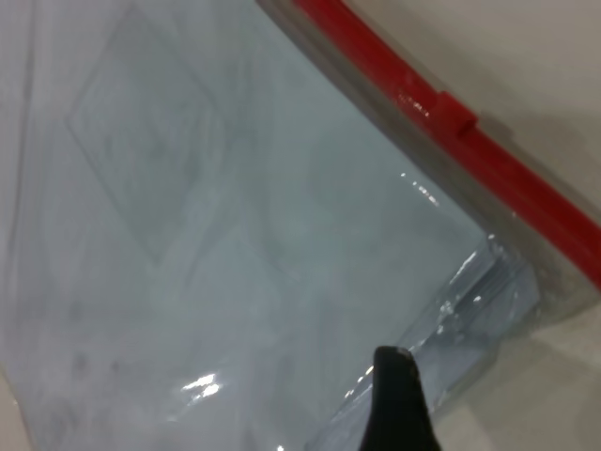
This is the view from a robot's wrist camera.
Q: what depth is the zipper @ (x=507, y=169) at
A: 5.8 inches.
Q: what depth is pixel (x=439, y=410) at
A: 6.3 inches.
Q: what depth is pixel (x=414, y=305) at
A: 6.5 inches.
